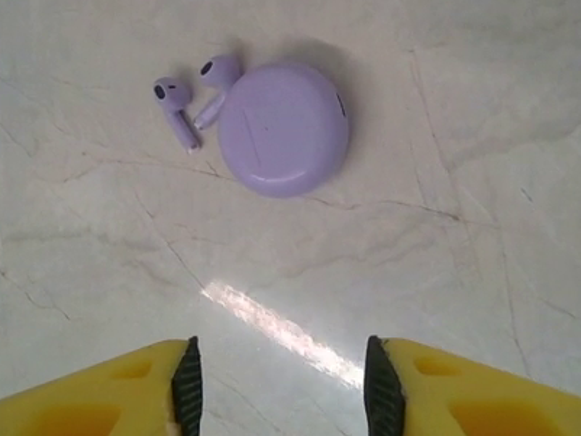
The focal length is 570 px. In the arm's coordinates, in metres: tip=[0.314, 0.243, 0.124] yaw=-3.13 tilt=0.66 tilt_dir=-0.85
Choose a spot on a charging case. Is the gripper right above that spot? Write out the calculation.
Charging case: pixel (283, 129)
Going straight down, the gripper lands at: (431, 261)
Error right in the picture: about -0.044 m
Error up in the picture: about 0.046 m
Picture right, in the arm's axes = (cos(yaw), sin(yaw)) = (cos(-3.13), sin(-3.13)) = (-1.000, -0.012)
Picture up, in the arm's axes = (-sin(yaw), cos(yaw)) = (0.012, -1.000)
Move = error right * picture right + error up * picture up = -0.044 * (-1.000, -0.012) + 0.046 * (0.012, -1.000) = (0.045, -0.045) m
Target = tip + move = (0.314, 0.243) + (0.045, -0.045) = (0.359, 0.198) m
Length of the move = sqrt(0.045^2 + (-0.045)^2) = 0.064 m
Lined up (within 0.02 m)? 0.064 >= 0.02, so no
